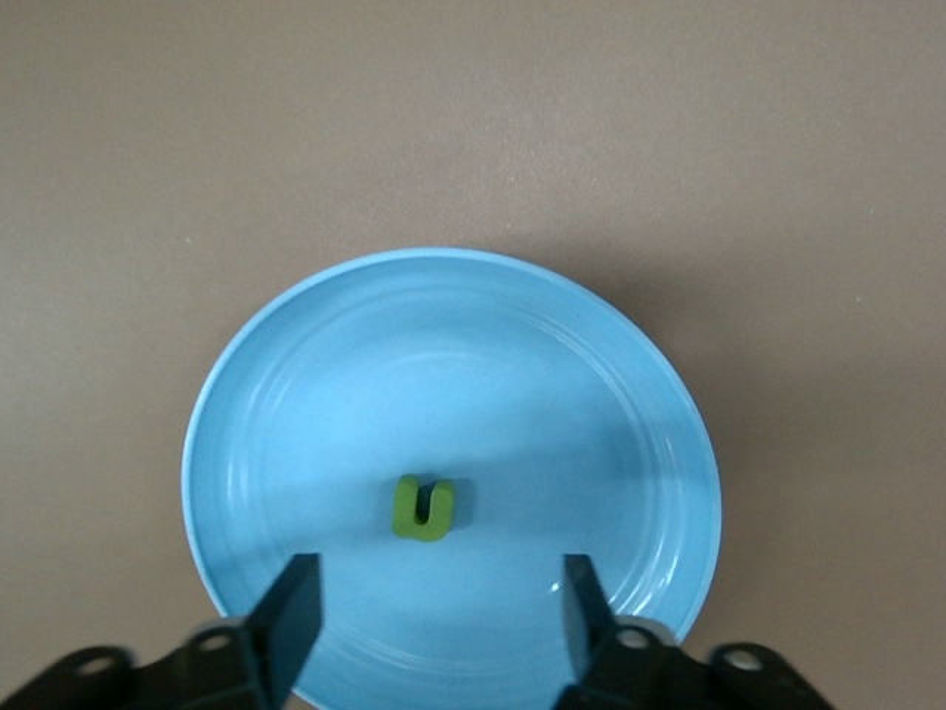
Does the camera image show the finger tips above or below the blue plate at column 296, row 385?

In the camera image, the finger tips are below the blue plate at column 296, row 385.

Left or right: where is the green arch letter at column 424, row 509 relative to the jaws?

From what I can see, left.

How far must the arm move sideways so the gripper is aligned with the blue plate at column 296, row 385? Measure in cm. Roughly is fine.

6 cm left, more or less.

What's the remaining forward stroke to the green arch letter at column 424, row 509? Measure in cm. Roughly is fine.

Something like 6 cm.

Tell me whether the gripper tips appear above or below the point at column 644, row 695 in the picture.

The gripper tips appear above the point at column 644, row 695 in the picture.

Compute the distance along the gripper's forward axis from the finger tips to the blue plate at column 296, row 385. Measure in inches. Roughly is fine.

Roughly 2 in.

